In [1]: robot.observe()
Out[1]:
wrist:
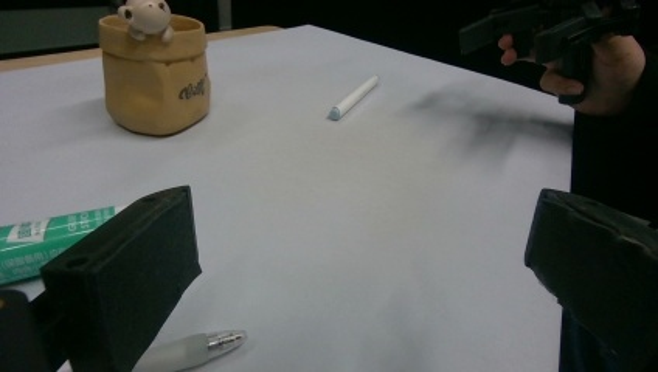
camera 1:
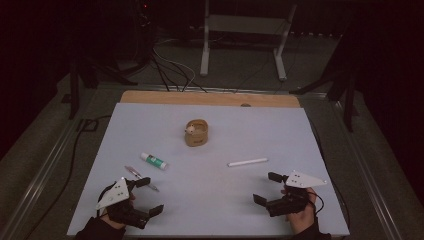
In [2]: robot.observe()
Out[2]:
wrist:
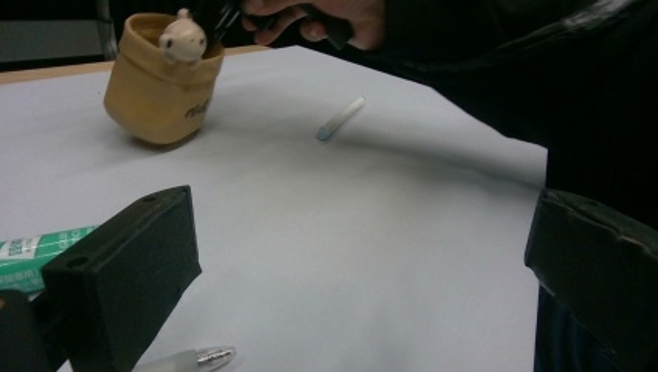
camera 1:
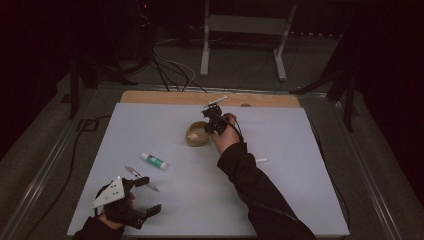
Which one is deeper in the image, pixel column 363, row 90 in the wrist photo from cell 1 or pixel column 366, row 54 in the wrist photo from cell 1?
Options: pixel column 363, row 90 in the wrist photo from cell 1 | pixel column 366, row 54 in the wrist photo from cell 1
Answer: pixel column 366, row 54 in the wrist photo from cell 1
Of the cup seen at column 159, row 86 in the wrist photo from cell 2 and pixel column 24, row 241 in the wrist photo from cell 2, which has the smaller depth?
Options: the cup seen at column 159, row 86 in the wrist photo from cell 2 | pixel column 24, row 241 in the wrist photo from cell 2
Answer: pixel column 24, row 241 in the wrist photo from cell 2
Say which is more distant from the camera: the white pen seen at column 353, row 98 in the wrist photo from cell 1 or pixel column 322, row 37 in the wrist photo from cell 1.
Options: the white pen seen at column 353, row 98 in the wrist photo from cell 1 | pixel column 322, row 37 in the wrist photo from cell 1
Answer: pixel column 322, row 37 in the wrist photo from cell 1
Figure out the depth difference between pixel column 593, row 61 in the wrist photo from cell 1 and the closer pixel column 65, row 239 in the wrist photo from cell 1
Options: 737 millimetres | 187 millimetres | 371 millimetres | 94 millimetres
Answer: 187 millimetres
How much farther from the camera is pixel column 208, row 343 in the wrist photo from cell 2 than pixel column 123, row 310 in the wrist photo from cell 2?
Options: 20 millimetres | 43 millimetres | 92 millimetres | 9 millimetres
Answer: 92 millimetres
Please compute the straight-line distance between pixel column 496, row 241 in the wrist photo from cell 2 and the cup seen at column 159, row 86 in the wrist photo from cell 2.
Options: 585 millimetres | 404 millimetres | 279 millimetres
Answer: 279 millimetres
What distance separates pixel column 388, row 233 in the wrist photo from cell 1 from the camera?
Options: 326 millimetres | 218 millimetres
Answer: 218 millimetres
